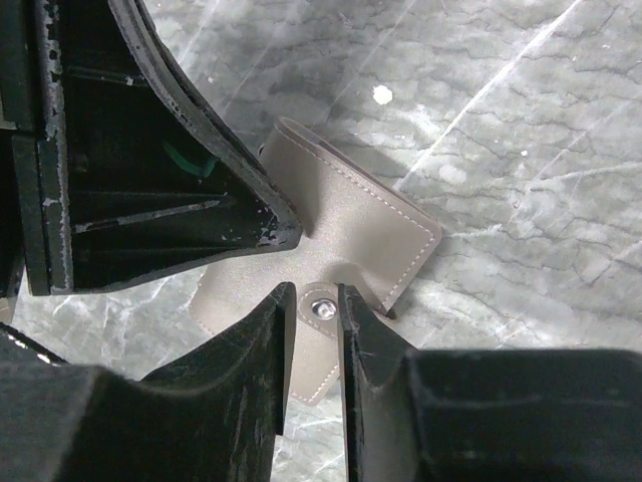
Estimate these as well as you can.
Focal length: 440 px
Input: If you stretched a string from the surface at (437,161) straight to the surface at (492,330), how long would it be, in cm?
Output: 7.2 centimeters
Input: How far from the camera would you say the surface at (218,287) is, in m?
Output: 0.201 meters
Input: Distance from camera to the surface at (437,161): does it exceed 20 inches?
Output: no
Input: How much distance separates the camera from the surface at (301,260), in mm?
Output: 179 millimeters
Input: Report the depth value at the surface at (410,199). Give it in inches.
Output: 6.7 inches
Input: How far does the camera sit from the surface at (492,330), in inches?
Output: 6.9 inches
